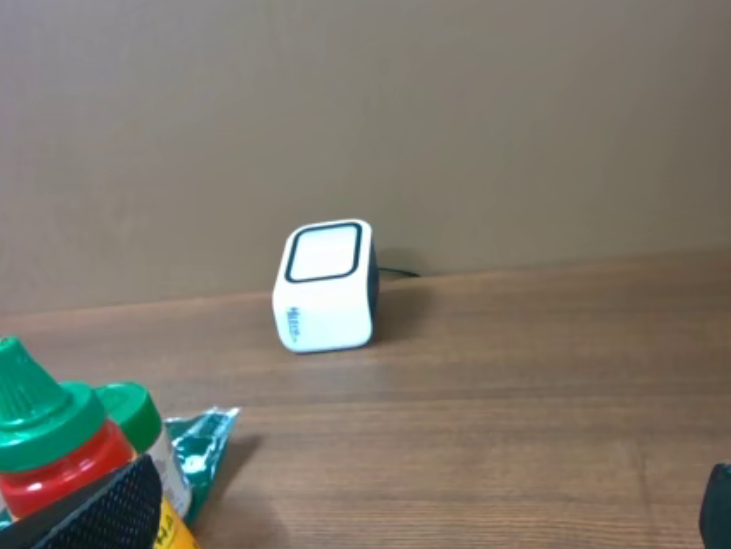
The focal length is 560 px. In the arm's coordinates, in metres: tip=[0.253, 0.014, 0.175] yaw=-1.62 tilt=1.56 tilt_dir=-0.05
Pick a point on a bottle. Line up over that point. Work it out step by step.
Bottle: pixel (47, 442)
Going straight down, the gripper lands: below the picture
Error right in the picture ≈ -0.156 m
Error up in the picture ≈ 0.093 m
Picture right, in the arm's axes = (cos(yaw), sin(yaw)) = (cos(-1.62), sin(-1.62)) = (-0.049, -0.999)
Picture up, in the arm's axes = (-sin(yaw), cos(yaw)) = (0.999, -0.049)
Move = error right · picture right + error up · picture up = -0.156 · (-0.049, -0.999) + 0.093 · (0.999, -0.049) = (0.101, 0.151) m
New position = tip + move = (0.253, 0.014) + (0.101, 0.151) = (0.354, 0.165) m
Distance to move = √(0.101² + 0.151²) = 0.182 m
Lined up before moving (within 0.02 m)? 0.182 ≥ 0.02, so no
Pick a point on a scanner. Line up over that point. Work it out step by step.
Scanner: pixel (326, 286)
Going straight down, the gripper lands: below the picture
Error right in the picture ≈ -0.120 m
Error up in the picture ≈ 0.395 m
Picture right, in the arm's axes = (cos(yaw), sin(yaw)) = (cos(-1.62), sin(-1.62)) = (-0.049, -0.999)
Picture up, in the arm's axes = (-sin(yaw), cos(yaw)) = (0.999, -0.049)
Move = error right · picture right + error up · picture up = -0.120 · (-0.049, -0.999) + 0.395 · (0.999, -0.049) = (0.400, 0.101) m
New position = tip + move = (0.253, 0.014) + (0.400, 0.101) = (0.653, 0.115) m
Distance to move = √(0.400² + 0.101²) = 0.413 m
Lined up before moving (within 0.02 m)? 0.413 ≥ 0.02, so no
